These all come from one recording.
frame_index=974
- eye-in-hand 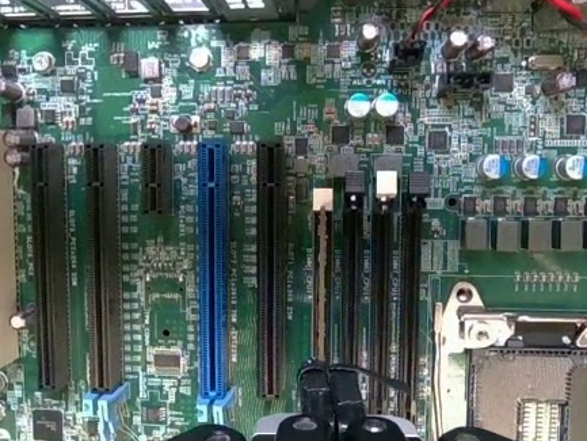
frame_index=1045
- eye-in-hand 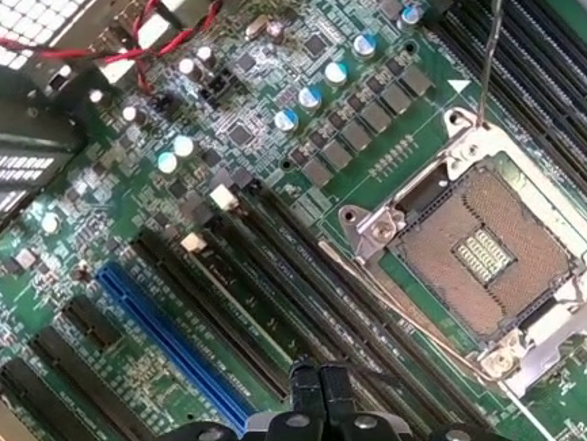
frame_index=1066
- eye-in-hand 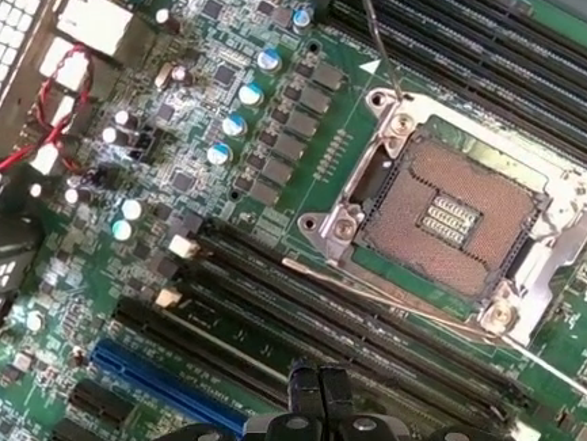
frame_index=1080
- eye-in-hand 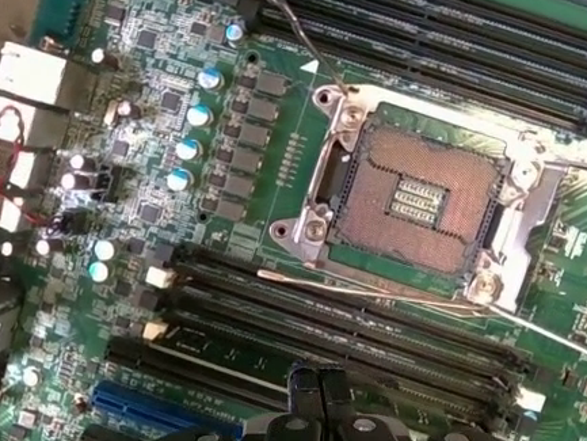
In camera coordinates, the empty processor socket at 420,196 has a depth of 21.2 cm.
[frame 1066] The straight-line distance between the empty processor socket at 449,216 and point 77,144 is 15.3 cm.
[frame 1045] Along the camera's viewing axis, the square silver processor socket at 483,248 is 21.2 cm out.
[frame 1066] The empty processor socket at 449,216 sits 21.1 cm from the camera.
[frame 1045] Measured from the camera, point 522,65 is 20.3 cm away.
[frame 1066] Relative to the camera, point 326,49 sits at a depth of 21.1 cm.
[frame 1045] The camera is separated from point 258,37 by 21.2 cm.
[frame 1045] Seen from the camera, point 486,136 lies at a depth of 20.8 cm.
